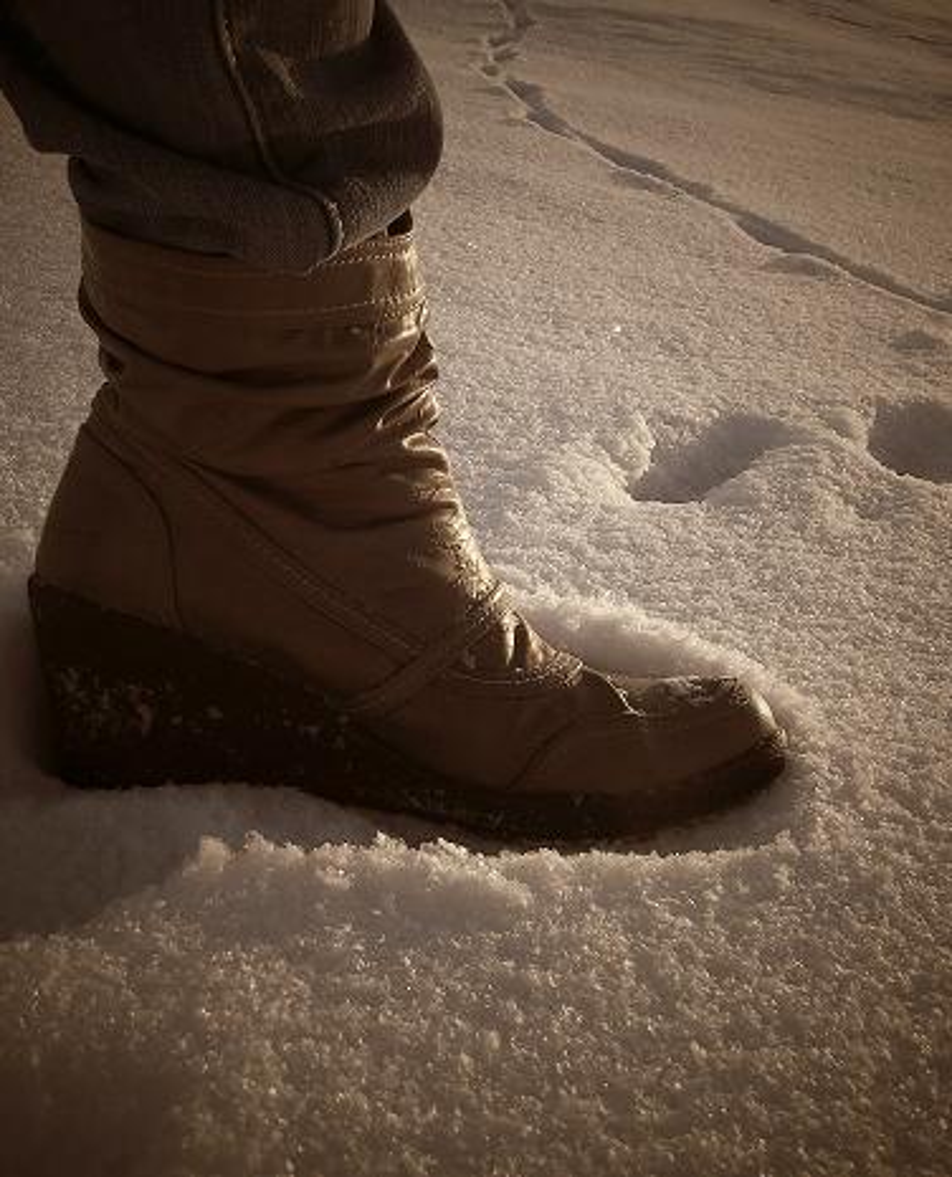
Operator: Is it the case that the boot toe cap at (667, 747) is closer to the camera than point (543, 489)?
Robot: Yes
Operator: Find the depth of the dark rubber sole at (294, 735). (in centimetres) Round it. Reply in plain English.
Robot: About 42 centimeters.
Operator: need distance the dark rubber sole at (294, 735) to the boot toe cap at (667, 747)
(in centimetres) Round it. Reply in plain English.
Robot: About 13 centimeters.
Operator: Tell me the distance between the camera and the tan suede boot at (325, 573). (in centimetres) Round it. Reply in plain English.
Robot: I'd estimate 41 centimeters.
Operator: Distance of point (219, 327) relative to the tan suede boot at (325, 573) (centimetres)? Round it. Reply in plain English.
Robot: It's about 9 centimeters.
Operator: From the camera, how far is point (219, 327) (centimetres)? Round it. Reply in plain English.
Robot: Roughly 37 centimeters from the viewpoint.
